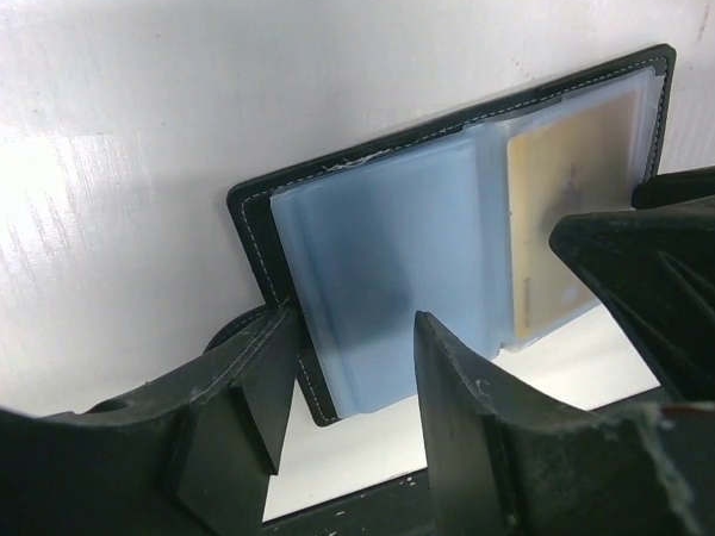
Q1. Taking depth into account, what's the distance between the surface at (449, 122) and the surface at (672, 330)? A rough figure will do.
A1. approx. 9 cm

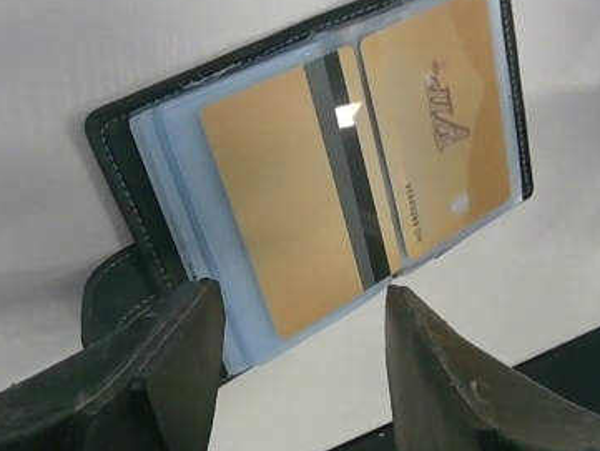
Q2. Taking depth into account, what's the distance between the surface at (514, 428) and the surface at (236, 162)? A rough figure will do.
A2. approx. 14 cm

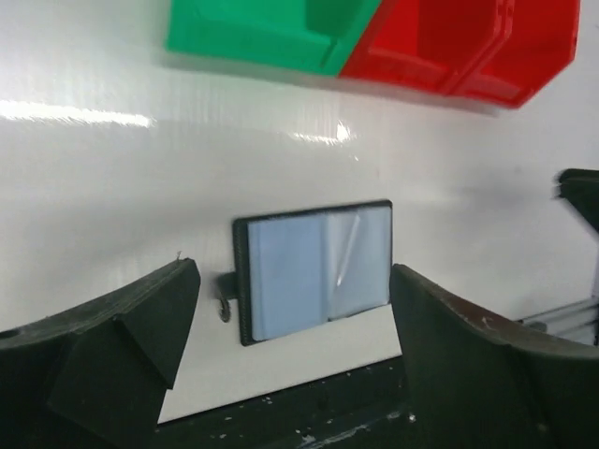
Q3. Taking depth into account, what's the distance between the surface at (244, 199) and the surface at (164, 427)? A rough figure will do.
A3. approx. 18 cm

